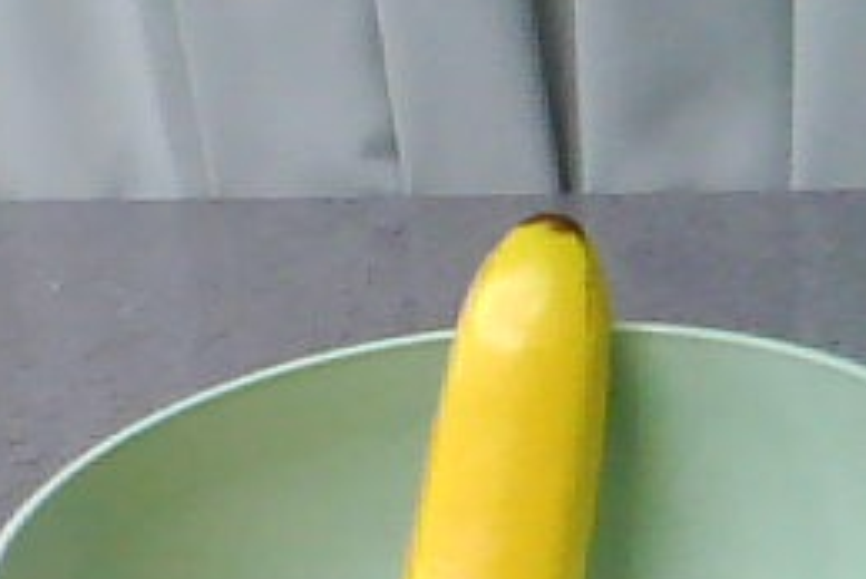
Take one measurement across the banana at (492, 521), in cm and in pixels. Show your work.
True size ≈ 4.0 cm
Edge pixels: (419, 506), (592, 543)
Size in pixels = √((592 − 419)² + (543 − 506)²) = 177 px
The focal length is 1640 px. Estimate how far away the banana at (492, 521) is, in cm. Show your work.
Distance = focal length × true size / size in pixels = 1640 × 4.0 / 177 = 37.1 cm
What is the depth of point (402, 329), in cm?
69.5
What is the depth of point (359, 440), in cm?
42.0
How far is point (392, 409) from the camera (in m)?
0.420
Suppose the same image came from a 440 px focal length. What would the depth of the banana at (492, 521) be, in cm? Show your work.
Distance = focal length × true size / size in pixels = 440 × 4.0 / 177 = 9.9 cm
